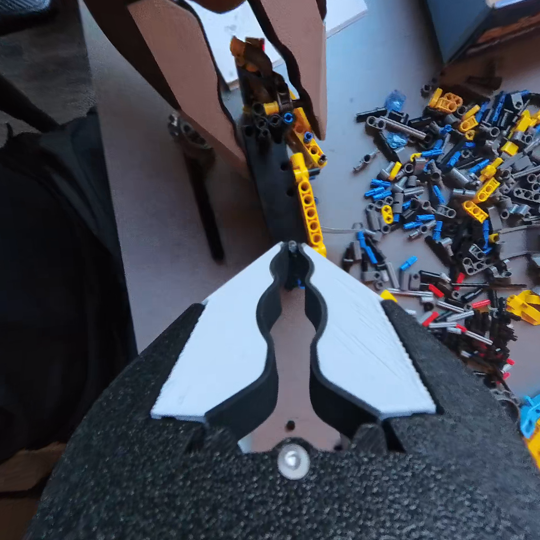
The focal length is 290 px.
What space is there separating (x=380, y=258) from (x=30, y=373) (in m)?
0.332

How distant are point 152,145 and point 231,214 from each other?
0.286ft

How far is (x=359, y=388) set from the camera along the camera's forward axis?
0.217ft

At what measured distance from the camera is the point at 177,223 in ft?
0.857

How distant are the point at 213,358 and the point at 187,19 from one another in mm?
144

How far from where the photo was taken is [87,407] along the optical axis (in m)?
0.351

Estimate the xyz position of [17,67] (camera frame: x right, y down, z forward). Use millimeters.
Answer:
(-760, -616, 980)

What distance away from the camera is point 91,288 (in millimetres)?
330

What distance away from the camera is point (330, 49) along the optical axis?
0.235 metres

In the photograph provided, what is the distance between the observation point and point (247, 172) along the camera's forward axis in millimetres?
192

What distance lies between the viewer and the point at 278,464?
0.168 ft

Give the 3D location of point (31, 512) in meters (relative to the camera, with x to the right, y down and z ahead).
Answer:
(-0.260, 0.269, 0.340)

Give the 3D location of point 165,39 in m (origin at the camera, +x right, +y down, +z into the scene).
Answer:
(-0.044, -0.101, 0.135)

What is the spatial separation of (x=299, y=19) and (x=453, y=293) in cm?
22.1

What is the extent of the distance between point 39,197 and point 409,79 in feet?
1.224

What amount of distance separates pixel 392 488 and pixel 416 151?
25.2 cm

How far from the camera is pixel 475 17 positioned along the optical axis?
17.6 cm

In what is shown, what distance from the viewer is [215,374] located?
0.073m
